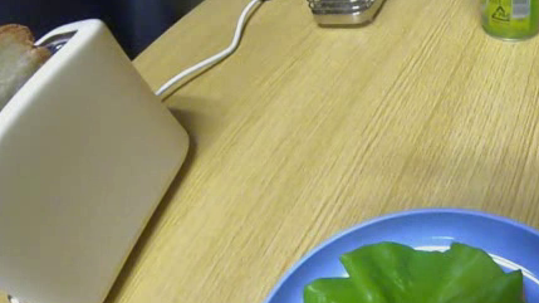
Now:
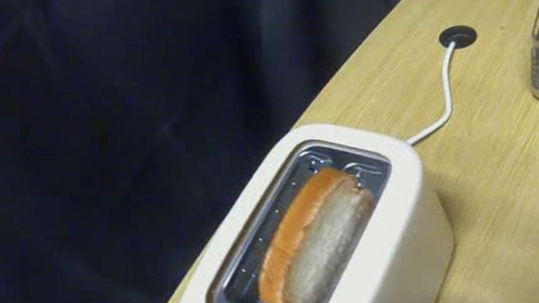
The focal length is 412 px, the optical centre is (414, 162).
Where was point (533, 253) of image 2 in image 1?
[264, 163]
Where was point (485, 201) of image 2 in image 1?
[235, 117]
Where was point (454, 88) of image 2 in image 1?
[246, 29]
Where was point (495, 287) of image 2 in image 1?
[216, 201]
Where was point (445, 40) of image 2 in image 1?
out of view
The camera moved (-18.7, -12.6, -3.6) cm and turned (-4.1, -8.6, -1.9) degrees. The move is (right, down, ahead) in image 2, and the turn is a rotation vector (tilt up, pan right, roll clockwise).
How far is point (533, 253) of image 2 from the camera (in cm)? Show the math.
In image 1: (264, 163)
Lens distortion: too large to triangulate
Depth by eye ≈ 37.4 cm
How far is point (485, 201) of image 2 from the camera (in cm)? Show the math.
In image 1: (235, 117)
Lens distortion: too large to triangulate
Depth by eye ≈ 42.1 cm
